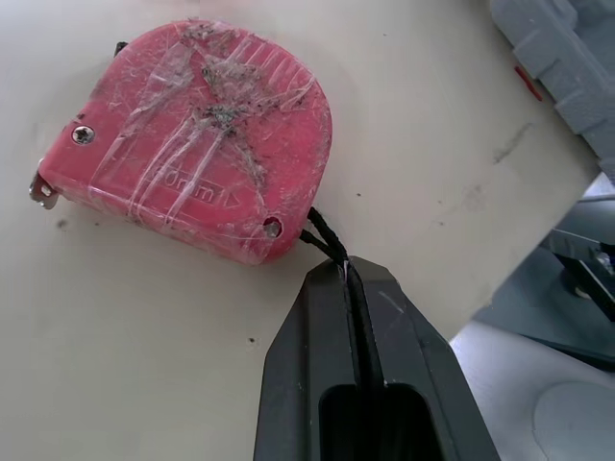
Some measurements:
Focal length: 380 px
Say whether the spot at (536, 57) sits closer to the lens than the spot at (52, 182) does. Return a boolean.
false
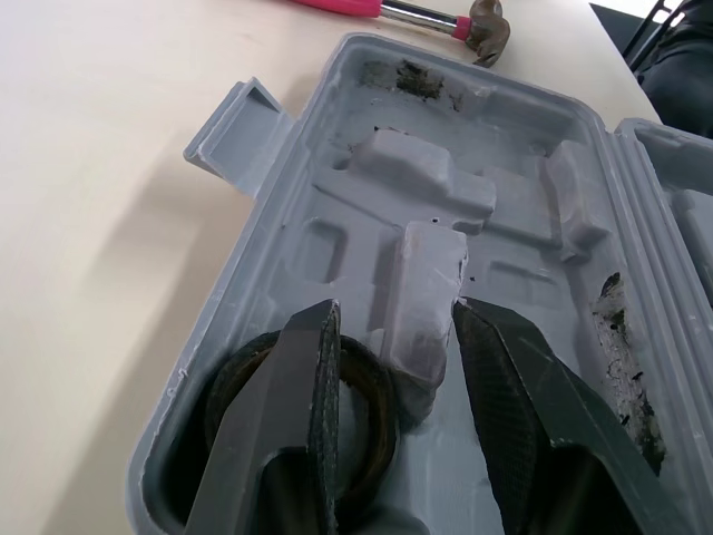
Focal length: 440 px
Say whether the spot at (492, 124) sits closer to the lens than the spot at (645, 388) does. Return a boolean.
false
